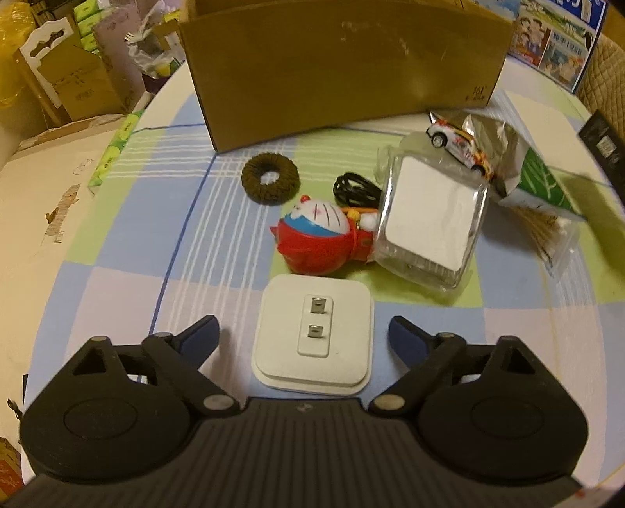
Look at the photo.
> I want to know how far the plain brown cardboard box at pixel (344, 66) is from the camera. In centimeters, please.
19.9 cm
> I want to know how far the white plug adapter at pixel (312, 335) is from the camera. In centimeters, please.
13.0 cm
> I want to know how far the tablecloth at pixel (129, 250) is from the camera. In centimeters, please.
19.3 cm
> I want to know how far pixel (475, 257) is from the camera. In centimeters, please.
18.5 cm
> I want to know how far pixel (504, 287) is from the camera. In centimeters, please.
17.2 cm
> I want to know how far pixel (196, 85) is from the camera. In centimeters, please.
17.6 cm
